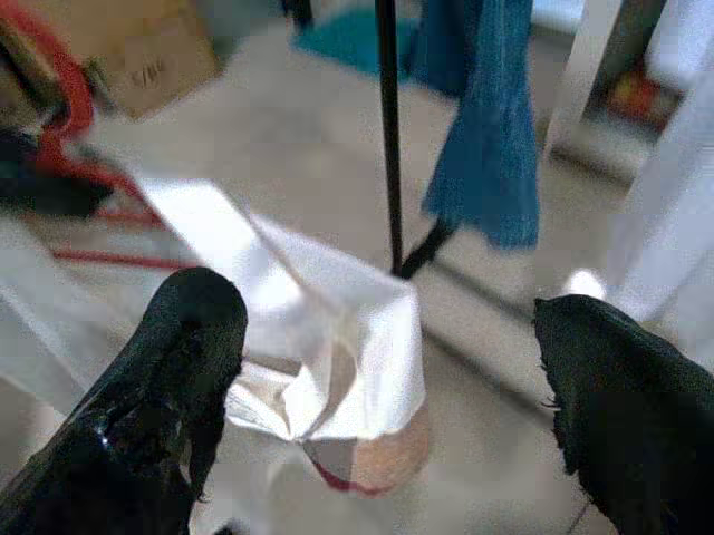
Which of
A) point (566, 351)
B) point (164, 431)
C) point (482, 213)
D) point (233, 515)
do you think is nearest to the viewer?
point (164, 431)

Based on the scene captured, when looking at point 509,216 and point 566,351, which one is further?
point 509,216

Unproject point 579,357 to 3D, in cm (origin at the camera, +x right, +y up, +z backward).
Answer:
(4.2, -1.8, -8.4)

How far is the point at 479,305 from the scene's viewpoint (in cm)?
85.1

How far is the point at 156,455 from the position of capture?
61mm

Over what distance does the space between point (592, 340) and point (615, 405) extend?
12mm

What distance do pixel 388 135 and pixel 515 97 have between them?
329 mm

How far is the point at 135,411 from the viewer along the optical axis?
0.198 ft

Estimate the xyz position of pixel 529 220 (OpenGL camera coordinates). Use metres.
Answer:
(0.155, 0.040, -0.407)

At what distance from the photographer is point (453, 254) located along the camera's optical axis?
0.922 m

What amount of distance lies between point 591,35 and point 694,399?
1044mm

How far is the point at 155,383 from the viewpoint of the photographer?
6.4 cm

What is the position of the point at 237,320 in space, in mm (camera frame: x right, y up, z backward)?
(-26, -12, -95)

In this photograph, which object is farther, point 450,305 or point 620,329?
point 450,305

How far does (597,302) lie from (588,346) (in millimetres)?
12

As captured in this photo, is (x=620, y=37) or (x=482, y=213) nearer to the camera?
(x=482, y=213)

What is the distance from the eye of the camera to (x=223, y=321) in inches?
3.48

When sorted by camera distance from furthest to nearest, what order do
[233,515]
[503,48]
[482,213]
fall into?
1. [233,515]
2. [482,213]
3. [503,48]

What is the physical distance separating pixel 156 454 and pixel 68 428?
0.039ft

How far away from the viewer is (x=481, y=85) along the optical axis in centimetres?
33.7

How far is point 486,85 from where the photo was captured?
0.331 metres

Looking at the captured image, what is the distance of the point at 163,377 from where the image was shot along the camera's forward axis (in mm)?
66
